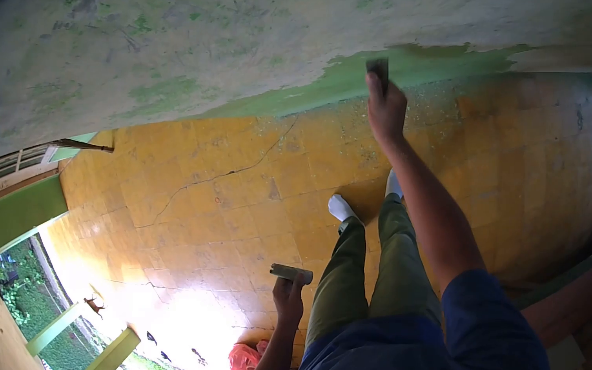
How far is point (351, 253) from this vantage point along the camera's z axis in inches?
37.03

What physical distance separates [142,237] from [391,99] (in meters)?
2.034

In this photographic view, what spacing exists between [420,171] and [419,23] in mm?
223

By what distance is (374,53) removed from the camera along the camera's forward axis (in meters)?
0.355

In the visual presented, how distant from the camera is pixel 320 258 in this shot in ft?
4.389

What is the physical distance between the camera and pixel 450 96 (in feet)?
2.996

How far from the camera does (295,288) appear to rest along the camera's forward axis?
471 mm

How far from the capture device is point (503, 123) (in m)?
0.840

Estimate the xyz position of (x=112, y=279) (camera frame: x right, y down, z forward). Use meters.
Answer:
(-2.182, 1.085, 2.060)

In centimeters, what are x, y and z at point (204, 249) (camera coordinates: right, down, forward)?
(-63.1, 43.7, 151.9)

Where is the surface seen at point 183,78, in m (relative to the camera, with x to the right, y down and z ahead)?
(-0.142, -0.132, 0.255)

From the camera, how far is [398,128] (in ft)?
1.225

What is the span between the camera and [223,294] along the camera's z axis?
1619mm

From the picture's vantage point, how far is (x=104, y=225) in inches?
72.52
